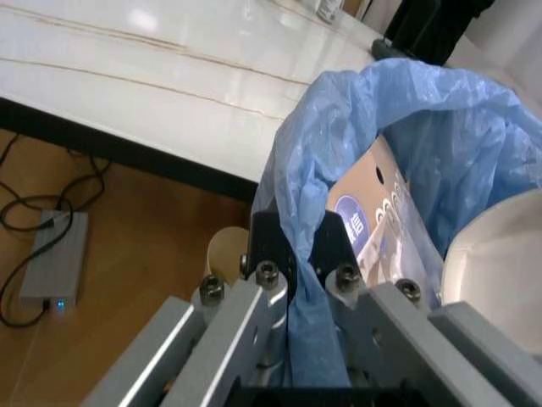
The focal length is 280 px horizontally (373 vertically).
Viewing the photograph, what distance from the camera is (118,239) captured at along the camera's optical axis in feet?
3.34

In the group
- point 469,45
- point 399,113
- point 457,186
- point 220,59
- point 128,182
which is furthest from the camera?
point 469,45

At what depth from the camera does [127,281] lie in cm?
95.7

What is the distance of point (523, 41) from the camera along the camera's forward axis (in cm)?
118.2

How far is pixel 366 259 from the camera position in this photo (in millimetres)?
140

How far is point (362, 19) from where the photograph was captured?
225.1cm

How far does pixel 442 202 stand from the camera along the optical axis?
19.7 cm

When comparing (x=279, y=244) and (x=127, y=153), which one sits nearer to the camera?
(x=279, y=244)

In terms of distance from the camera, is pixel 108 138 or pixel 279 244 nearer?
pixel 279 244

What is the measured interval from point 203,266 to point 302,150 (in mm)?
1045

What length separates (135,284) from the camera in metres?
0.96

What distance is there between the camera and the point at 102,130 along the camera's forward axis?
0.27 metres

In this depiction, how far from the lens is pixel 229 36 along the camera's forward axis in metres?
0.48

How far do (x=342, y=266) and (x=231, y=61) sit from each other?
1.308 ft

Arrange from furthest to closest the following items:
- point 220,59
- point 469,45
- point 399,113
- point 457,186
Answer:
1. point 469,45
2. point 220,59
3. point 457,186
4. point 399,113

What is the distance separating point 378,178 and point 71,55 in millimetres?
336

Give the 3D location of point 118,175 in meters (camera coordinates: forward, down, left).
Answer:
(1.156, -0.093, 0.639)

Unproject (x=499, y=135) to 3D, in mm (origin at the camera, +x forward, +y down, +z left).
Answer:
(173, -33, -149)

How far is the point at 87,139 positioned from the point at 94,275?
80.2cm

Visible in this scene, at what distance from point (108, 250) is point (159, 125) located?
2.772 feet

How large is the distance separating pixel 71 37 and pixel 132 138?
5.34 inches

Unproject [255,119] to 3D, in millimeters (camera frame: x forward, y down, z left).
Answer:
(384, -90, 19)

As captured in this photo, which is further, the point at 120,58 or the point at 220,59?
the point at 220,59
